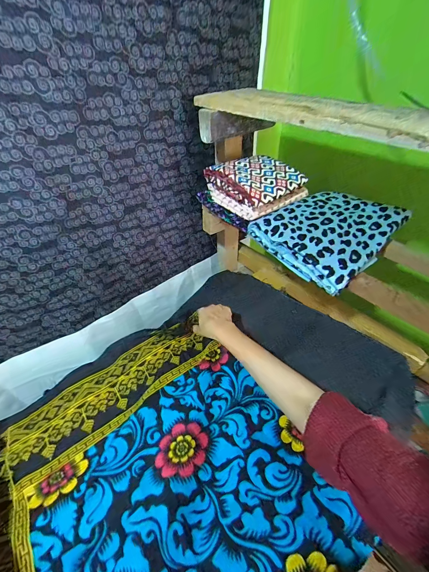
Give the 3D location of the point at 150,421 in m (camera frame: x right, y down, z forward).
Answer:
(-0.113, 0.238, 0.450)

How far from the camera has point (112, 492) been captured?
375 millimetres

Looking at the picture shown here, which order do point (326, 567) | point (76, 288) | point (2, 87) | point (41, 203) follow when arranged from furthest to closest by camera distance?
point (76, 288), point (41, 203), point (2, 87), point (326, 567)

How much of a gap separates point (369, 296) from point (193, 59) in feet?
1.870

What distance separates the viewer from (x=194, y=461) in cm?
39.6

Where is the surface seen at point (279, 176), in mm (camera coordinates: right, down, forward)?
(138, -233, 545)

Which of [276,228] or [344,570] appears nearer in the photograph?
[344,570]

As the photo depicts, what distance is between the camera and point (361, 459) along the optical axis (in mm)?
285

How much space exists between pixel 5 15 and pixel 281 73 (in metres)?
0.654

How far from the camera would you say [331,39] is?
58.9 centimetres

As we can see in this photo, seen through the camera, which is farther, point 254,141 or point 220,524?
point 254,141

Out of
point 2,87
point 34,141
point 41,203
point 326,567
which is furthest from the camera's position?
point 41,203

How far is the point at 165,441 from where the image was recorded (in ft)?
1.361

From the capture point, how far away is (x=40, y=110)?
40.8cm

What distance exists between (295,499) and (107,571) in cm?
24.5

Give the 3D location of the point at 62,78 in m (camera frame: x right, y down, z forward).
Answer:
(-0.242, -0.331, 0.408)

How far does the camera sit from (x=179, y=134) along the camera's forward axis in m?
0.580

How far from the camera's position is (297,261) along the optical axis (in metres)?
0.445

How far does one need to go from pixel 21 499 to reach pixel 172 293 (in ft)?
1.871

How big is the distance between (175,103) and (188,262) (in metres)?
0.424

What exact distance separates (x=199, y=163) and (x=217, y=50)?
221mm

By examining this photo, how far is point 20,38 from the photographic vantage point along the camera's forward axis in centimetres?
35.6
